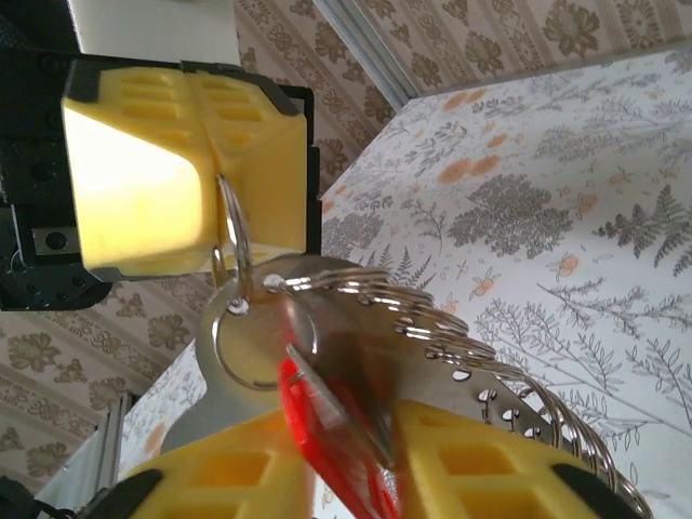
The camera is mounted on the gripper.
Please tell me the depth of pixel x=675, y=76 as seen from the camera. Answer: 34.0 cm
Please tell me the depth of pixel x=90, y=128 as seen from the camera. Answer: 7.6 cm
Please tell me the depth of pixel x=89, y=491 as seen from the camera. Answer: 56.3 cm
